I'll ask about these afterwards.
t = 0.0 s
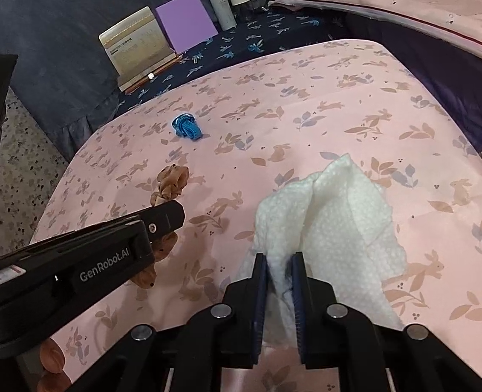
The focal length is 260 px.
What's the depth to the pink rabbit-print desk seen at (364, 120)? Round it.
~9 in
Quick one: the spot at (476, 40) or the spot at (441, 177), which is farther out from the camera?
the spot at (476, 40)
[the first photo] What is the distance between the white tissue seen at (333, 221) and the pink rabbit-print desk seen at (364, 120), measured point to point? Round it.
~6 in
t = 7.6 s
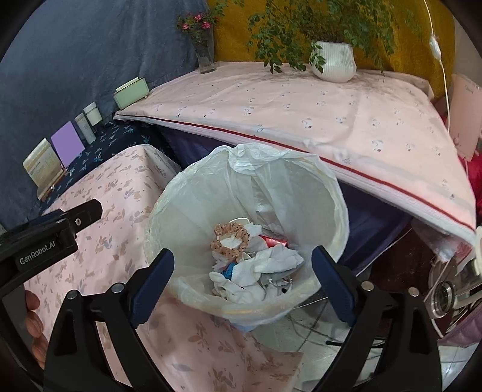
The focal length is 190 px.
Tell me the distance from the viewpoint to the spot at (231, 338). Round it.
~8 in
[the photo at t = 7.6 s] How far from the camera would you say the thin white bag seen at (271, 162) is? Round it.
~11 in
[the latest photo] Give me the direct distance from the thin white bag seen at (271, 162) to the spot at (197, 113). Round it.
~9 in
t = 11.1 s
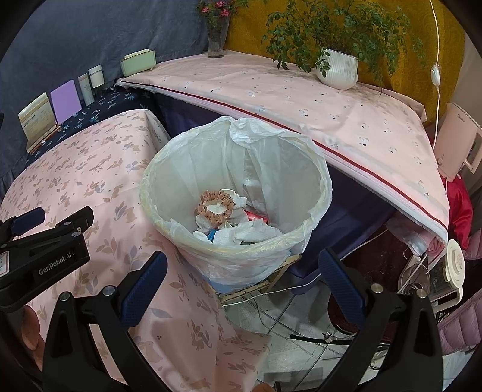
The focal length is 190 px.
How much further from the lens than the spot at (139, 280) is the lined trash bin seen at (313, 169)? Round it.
~7 in
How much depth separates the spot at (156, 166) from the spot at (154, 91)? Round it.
~10 in
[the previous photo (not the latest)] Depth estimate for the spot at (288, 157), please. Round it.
~10 in
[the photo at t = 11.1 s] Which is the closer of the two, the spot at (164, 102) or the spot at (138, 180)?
the spot at (138, 180)
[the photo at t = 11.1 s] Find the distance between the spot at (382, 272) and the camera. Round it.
~15 in
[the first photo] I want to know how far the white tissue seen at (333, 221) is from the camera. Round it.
~5 in
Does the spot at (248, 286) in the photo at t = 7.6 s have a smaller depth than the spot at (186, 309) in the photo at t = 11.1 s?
no
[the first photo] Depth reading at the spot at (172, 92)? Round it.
~19 in
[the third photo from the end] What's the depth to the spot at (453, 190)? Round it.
~6 in
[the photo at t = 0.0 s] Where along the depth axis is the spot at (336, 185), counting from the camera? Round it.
~5 in
